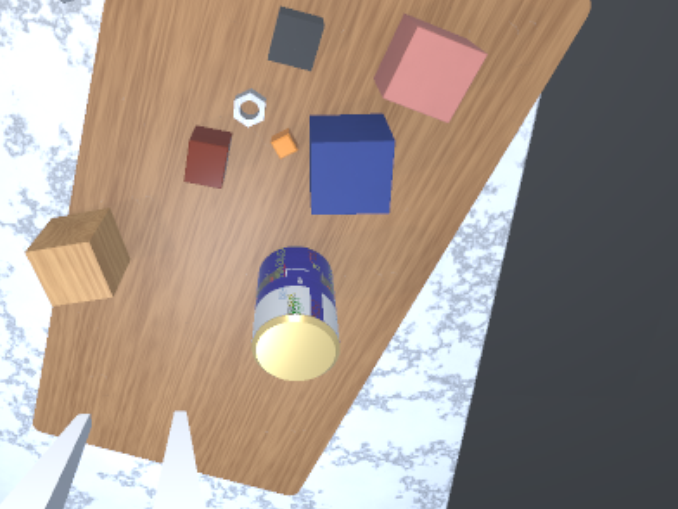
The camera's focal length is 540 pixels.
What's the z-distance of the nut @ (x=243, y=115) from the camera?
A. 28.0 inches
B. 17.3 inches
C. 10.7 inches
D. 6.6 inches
B
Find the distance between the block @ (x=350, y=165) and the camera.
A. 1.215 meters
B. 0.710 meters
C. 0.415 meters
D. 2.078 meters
C
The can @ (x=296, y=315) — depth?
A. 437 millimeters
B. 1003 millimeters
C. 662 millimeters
A
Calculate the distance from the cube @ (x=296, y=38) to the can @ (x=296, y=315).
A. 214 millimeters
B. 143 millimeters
A
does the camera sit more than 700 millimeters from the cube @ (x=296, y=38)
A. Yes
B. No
B
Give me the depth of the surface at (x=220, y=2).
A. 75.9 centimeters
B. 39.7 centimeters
B
